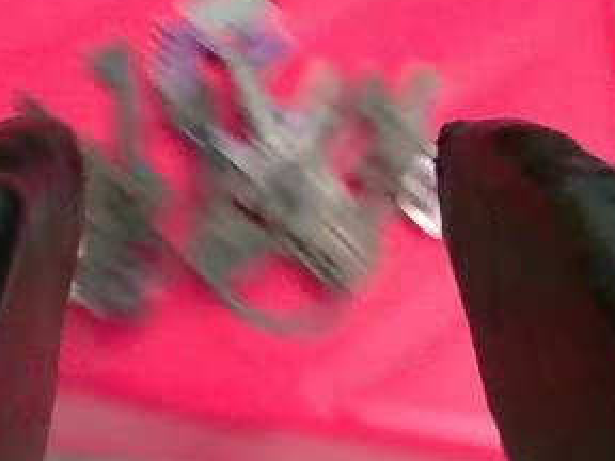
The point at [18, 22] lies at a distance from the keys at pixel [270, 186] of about 10.5 cm.
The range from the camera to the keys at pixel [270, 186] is 23.5 cm.
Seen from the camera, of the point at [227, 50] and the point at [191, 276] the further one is the point at [227, 50].
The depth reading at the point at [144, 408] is 21.5 cm.
